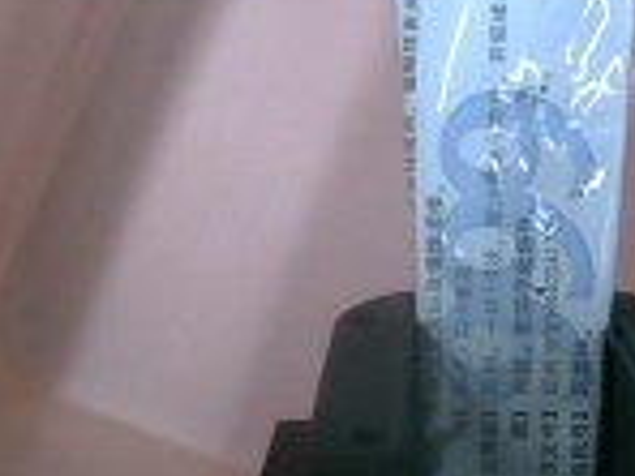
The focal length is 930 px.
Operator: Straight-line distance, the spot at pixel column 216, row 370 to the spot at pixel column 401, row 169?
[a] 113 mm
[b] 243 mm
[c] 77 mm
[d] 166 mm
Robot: [c] 77 mm
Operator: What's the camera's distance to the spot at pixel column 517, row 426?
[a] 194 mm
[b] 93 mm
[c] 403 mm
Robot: [b] 93 mm
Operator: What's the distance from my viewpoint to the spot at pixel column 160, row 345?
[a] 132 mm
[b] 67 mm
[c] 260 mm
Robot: [c] 260 mm
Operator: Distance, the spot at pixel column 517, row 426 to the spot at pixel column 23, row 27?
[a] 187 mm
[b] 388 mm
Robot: [a] 187 mm
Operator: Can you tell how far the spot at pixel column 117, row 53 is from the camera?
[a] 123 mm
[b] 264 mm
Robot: [b] 264 mm
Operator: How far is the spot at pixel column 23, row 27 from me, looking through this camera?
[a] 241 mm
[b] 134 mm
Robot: [a] 241 mm
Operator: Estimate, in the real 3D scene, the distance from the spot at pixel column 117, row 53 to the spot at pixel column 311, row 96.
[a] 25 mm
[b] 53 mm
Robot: [b] 53 mm
